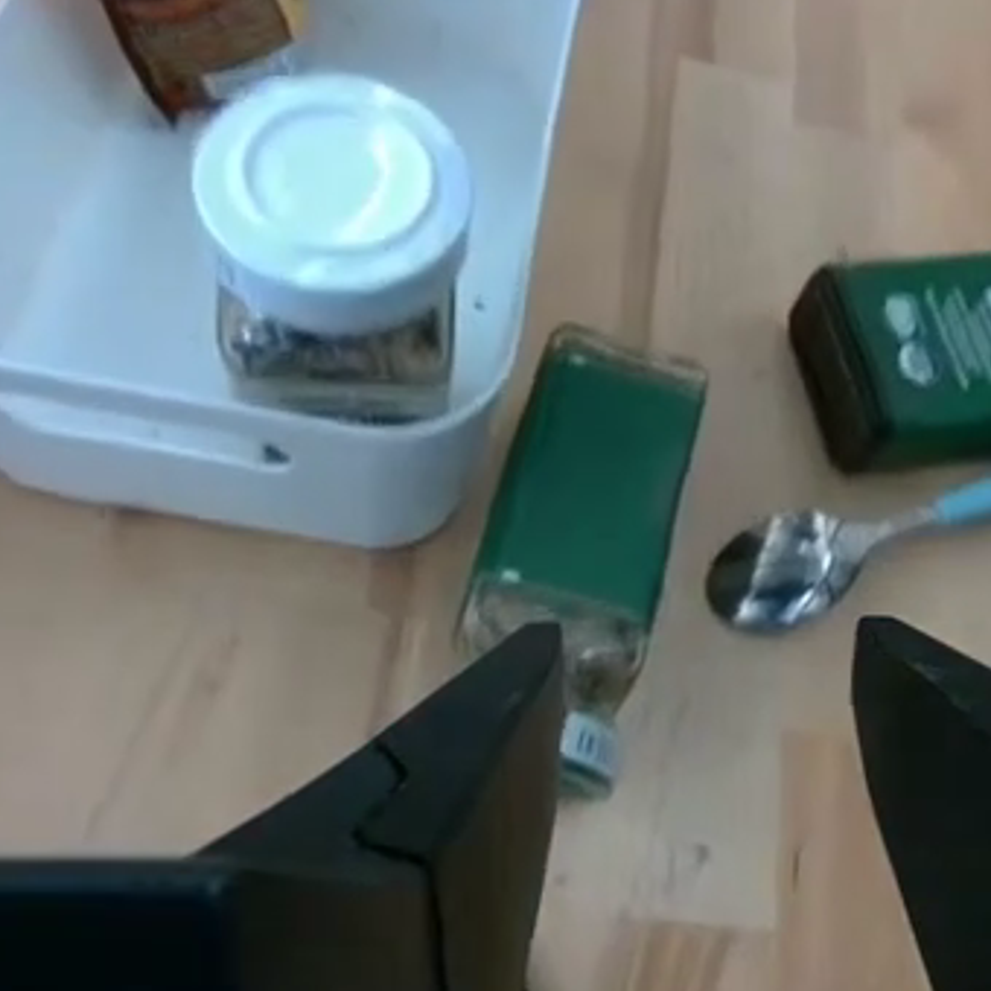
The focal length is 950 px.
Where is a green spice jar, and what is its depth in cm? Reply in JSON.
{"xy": [572, 514], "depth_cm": 21.2}
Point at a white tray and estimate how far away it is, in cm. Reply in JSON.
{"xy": [33, 397], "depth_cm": 16.8}
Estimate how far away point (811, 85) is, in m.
0.346
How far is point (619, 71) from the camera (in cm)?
33.0
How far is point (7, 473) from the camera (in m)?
0.231
